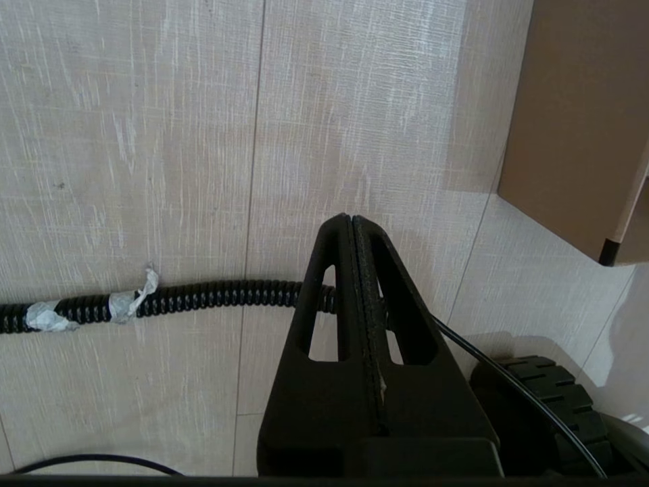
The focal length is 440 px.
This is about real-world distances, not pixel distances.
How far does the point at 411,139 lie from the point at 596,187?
129 millimetres

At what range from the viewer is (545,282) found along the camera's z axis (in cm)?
44.1

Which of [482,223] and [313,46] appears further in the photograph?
[482,223]

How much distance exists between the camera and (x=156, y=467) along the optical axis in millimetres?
424

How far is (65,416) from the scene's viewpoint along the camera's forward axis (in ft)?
1.26

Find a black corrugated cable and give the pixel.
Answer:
(204, 297)

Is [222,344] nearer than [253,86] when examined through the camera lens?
No

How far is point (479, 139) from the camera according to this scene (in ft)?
1.16

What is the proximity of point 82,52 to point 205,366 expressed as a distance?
0.870 feet

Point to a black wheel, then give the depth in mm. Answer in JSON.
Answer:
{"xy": [549, 399], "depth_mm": 389}

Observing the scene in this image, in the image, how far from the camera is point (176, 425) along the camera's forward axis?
0.42 metres

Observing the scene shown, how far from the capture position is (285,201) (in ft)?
1.11

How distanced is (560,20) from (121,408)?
18.25 inches

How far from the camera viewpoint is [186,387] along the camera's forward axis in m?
0.40

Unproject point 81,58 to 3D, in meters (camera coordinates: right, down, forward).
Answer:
(-0.149, -0.114, 0.264)

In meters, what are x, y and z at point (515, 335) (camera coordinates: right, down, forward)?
(0.201, 0.097, 0.466)

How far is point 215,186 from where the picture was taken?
0.32 m

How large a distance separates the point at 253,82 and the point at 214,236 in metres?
0.12
